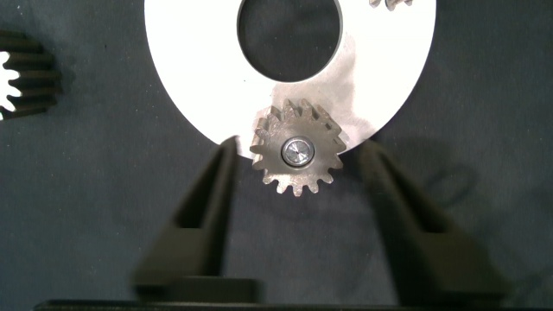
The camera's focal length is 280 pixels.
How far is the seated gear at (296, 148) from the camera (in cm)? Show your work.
Actual size ≈ 3.7 cm
Edge pixels: (275, 180), (323, 109)
Apparent size = √((323 − 275)² + (180 − 109)²) = 86 px
Depth = focal length × actual size / apparent size = 280 × 3.7 / 86 = 12.0 cm
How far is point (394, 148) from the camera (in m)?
0.159
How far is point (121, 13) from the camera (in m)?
0.137
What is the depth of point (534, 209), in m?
0.173
